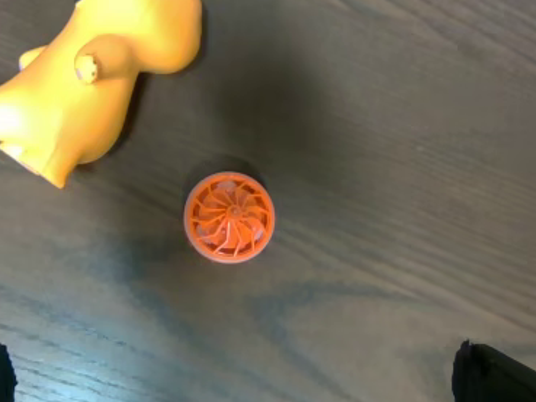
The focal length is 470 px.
> To increase the gap between the orange disc and the orange toy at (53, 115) by moving only the orange disc, do I sweep it left or right in the image?
Right.
> Suppose a robot drags the orange toy a little to the left. Relative to the image, is that toward the centre or away from the centre?
Away from the centre.
